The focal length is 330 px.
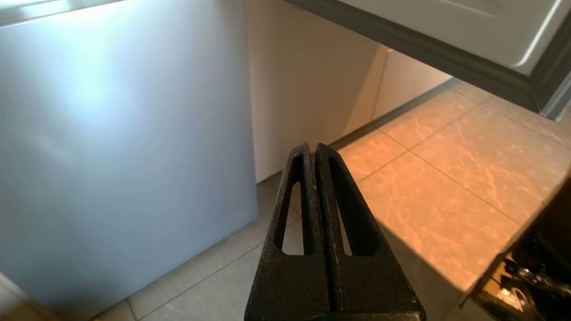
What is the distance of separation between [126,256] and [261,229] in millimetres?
423

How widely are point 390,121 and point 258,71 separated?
0.879 metres

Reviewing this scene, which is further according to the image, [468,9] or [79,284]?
[79,284]

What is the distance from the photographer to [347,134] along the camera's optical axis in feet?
4.401

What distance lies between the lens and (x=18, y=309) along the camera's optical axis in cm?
86.4

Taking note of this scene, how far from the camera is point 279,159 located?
1.157 m

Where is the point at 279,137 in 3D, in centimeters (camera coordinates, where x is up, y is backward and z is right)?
(7.6, -108.8, -2.1)

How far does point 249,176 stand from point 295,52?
14.55 inches

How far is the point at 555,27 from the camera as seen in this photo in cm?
26.9

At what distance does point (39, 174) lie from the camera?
1.955ft

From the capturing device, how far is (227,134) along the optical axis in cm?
83.3

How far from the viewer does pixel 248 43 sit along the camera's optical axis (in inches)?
30.66

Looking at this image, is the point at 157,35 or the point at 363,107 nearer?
the point at 157,35

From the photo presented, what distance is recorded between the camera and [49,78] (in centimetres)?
52.3

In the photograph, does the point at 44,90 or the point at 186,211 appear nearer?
the point at 44,90

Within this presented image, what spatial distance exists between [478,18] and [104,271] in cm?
92.8

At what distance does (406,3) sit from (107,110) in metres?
0.525

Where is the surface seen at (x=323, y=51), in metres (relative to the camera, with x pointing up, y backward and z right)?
(0.317, -0.977, 0.109)

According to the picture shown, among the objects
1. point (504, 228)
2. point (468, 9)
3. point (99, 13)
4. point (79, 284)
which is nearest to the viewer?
point (468, 9)

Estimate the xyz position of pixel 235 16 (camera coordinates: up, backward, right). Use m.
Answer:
(0.286, -0.666, -0.100)

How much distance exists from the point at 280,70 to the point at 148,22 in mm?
397

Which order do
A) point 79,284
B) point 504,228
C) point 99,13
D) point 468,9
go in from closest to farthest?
1. point 468,9
2. point 99,13
3. point 79,284
4. point 504,228

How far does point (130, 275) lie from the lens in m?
0.909
